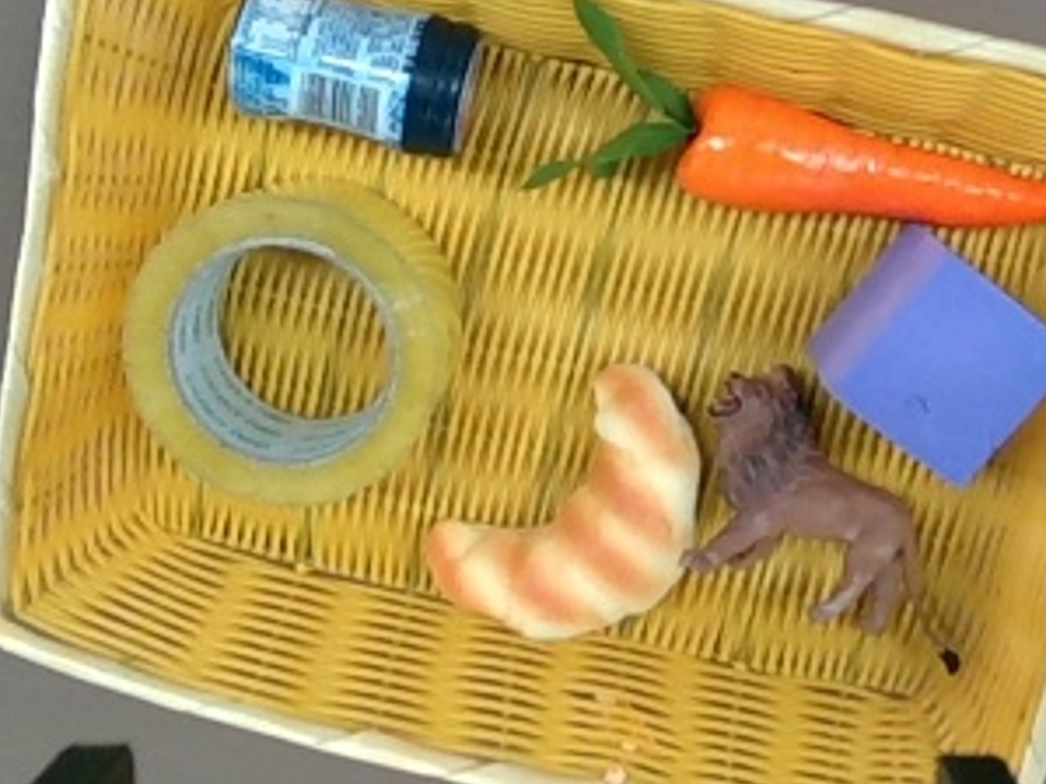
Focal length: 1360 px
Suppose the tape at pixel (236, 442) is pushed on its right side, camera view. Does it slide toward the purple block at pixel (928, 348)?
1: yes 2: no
2: no
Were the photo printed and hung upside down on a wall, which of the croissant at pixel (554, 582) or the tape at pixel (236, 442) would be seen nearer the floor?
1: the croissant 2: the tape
2: the tape
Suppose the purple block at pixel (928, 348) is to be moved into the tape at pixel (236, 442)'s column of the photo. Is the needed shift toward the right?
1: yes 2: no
2: no
